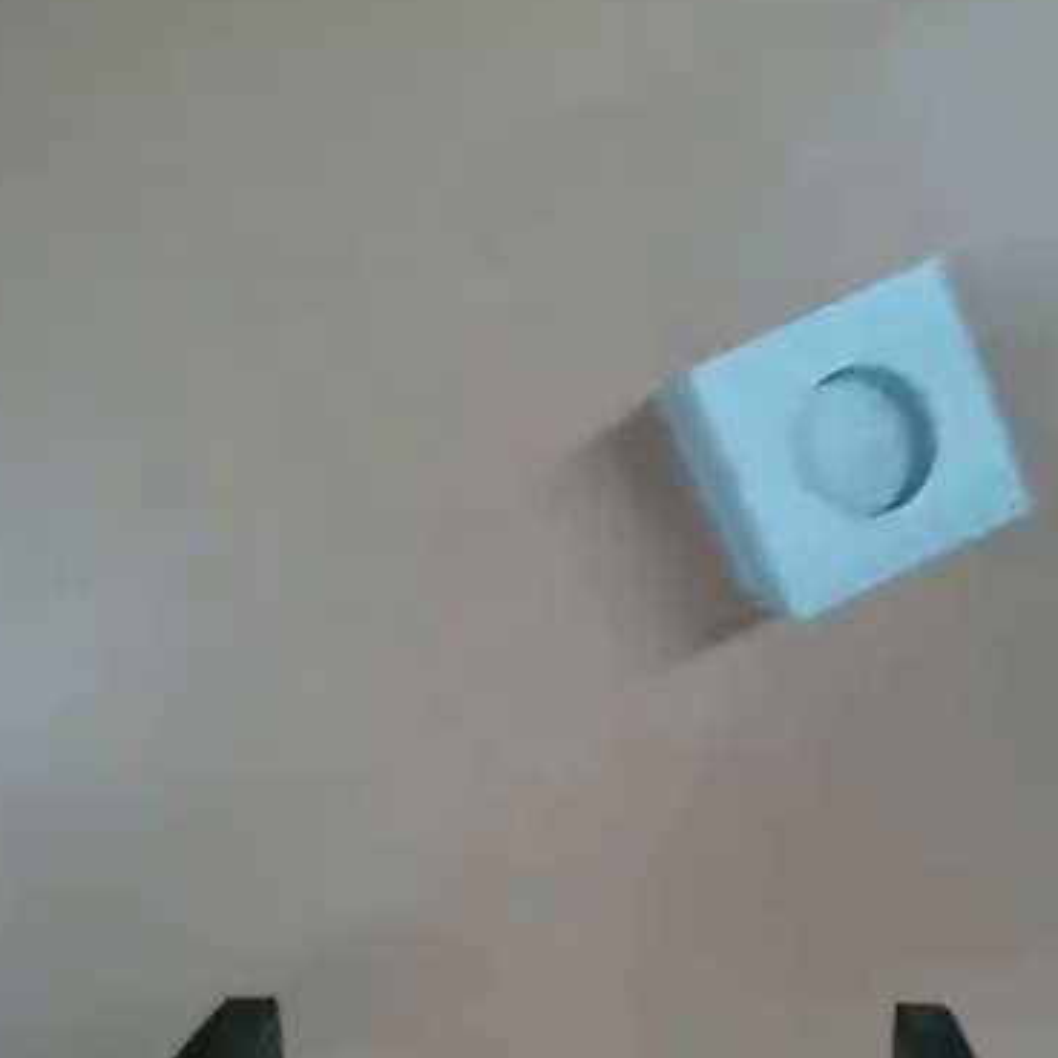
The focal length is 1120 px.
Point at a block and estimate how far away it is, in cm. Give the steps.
Location: (840, 444)
Endpoints: (793, 324), (903, 571)
Size in the image = √((903 − 793)² + (571 − 324)²) = 270 px
Physical size ≈ 8.6 cm
Distance = focal length × physical size ÷ size in the image = 1120 × 8.6 ÷ 270 = 35.7 cm
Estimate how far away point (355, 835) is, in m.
0.438
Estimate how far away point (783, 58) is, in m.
0.409
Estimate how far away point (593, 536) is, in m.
0.430
